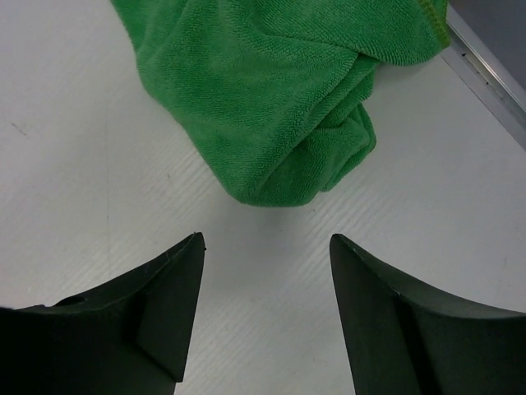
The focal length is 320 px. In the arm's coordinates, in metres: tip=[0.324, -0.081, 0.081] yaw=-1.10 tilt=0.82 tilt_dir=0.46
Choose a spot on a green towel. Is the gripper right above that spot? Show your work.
Green towel: pixel (265, 80)
Spot straight below the gripper: (265, 223)
Error right in the image ≈ 0.000 m
Error up in the image ≈ 0.081 m
Image right, in the arm's axes = (cos(yaw), sin(yaw)) = (cos(-1.10), sin(-1.10)) = (0.454, -0.891)
Image up, in the arm's axes = (-sin(yaw), cos(yaw)) = (0.891, 0.454)
Move = error right × image right + error up × image up = 0.000 × (0.454, -0.891) + 0.081 × (0.891, 0.454) = (0.072, 0.037) m
New position = tip + move = (0.324, -0.081) + (0.072, 0.037) = (0.396, -0.044) m
Distance to move = √(0.072² + 0.037²) = 0.081 m
Lined up (within 0.02 m)? 0.081 ≥ 0.02, so no
